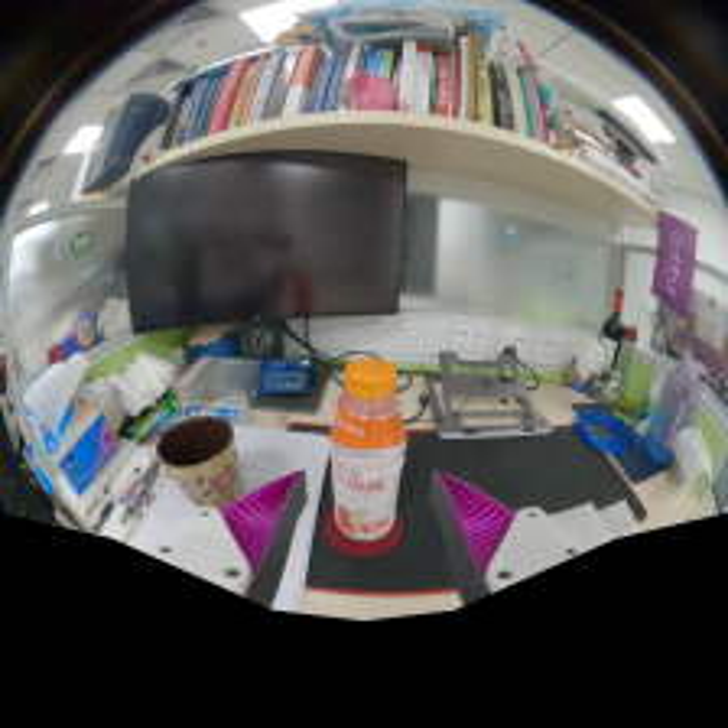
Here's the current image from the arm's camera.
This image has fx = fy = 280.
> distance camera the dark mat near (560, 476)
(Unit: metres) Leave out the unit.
0.33
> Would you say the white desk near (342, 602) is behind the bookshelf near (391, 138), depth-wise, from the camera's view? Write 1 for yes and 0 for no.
0
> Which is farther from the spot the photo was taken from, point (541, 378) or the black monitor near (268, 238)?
point (541, 378)
